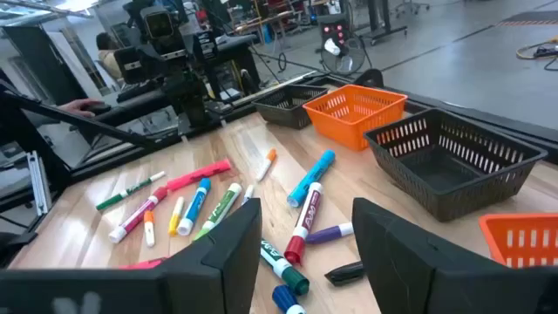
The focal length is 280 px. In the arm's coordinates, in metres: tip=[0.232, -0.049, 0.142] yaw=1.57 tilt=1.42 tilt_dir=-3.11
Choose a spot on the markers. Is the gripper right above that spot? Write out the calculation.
Markers: at (304, 209)
Spot straight below the gripper: below the picture
Error right in the picture: about -0.018 m
Error up in the picture: about 0.179 m
Picture right, in the arm's axes = (cos(yaw), sin(yaw)) = (cos(1.57), sin(1.57)) = (0.001, 1.000)
Picture up, in the arm's axes = (-sin(yaw), cos(yaw)) = (-1.000, 0.001)
Move = error right * picture right + error up * picture up = -0.018 * (0.001, 1.000) + 0.179 * (-1.000, 0.001) = (-0.179, -0.018) m
Goal = tip + move = (0.232, -0.049) + (-0.179, -0.018) = (0.053, -0.067) m
Length of the move = sqrt((-0.179)^2 + (-0.018)^2) = 0.180 m
Lined up (within 0.02 m)? 0.180 >= 0.02, so no
